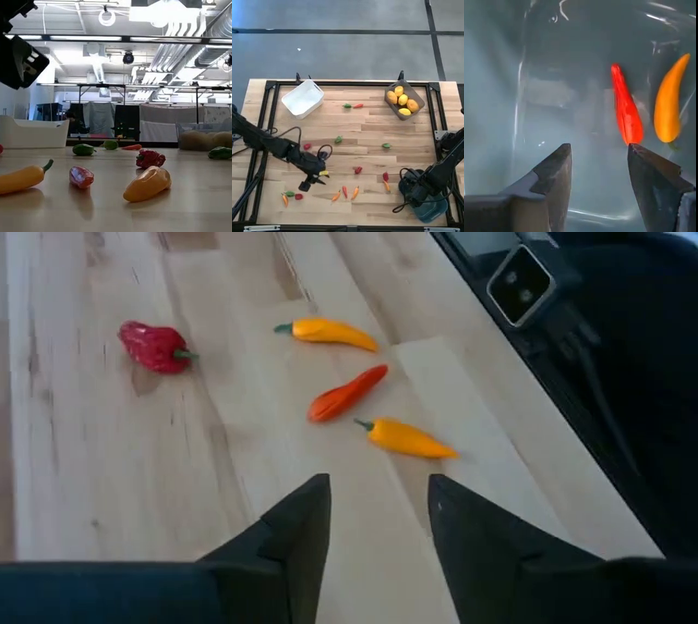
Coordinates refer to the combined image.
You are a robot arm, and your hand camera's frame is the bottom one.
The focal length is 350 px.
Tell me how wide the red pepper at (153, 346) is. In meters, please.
0.025 metres.
